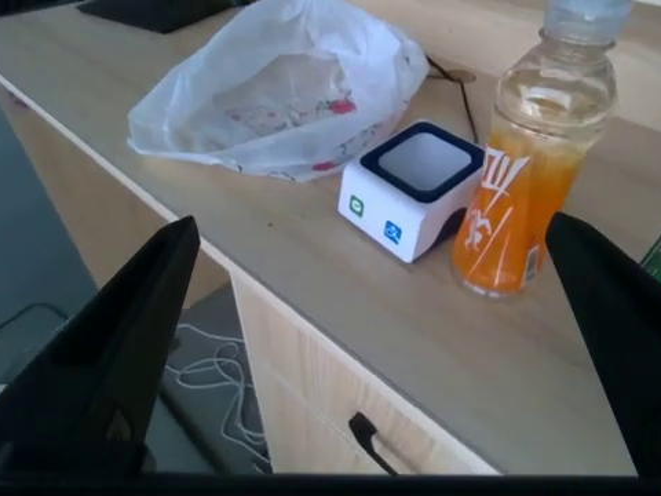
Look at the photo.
Quick sanity check: the surface at (539, 262) more than 630 mm out from the camera?
Answer: Nope
Find the depth of the surface at (486, 426). [millimeters]
Answer: About 311 mm
How far into the scene is the surface at (645, 66), counting from the camera, in millimeters?
Answer: About 548 mm
What depth does the camera see the surface at (333, 436) at, in millimeters?
Answer: About 456 mm
